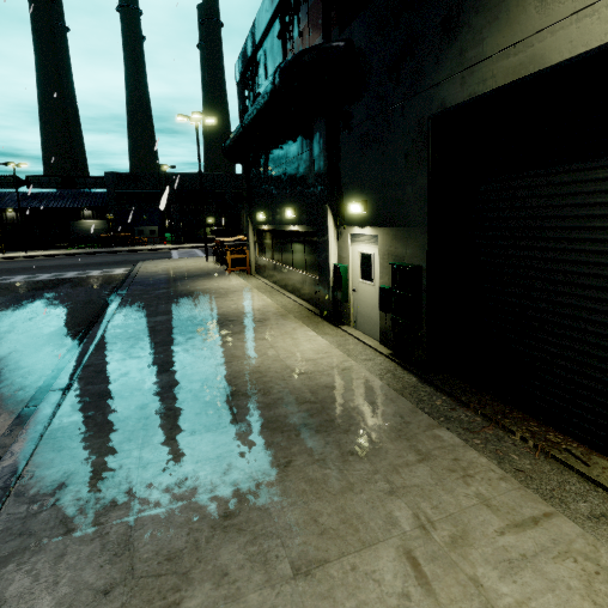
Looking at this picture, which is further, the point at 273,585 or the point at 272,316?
the point at 272,316

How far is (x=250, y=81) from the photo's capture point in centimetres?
1751

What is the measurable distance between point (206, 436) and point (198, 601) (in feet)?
7.62

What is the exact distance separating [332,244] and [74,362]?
6.51 m

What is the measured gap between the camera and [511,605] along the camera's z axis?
2.90 meters

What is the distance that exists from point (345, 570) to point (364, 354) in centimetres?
530

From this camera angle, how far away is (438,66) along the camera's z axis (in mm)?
5764

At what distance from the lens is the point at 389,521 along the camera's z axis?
12.2 ft

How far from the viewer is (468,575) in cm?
315

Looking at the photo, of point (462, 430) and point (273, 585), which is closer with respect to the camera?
point (273, 585)

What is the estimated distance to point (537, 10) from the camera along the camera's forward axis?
410cm

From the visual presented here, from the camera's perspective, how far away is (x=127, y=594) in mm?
3242

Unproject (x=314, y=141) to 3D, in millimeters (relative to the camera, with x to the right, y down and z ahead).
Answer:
(300, -4632, 10492)

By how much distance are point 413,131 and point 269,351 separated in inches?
208

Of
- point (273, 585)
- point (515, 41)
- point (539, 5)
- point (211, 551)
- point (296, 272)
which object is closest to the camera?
point (273, 585)

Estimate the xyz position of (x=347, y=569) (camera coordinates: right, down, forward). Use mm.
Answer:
(366, 2130, 3289)

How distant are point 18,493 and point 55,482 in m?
0.33

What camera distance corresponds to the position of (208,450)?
16.5 ft

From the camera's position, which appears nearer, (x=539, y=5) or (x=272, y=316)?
(x=539, y=5)

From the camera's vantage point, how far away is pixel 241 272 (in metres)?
22.4

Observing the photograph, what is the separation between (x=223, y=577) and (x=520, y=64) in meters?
6.28

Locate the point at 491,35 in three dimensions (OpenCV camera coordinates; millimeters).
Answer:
(2533, -3643, 4756)

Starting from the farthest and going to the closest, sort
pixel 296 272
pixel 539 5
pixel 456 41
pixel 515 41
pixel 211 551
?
pixel 296 272 > pixel 456 41 > pixel 515 41 > pixel 539 5 > pixel 211 551
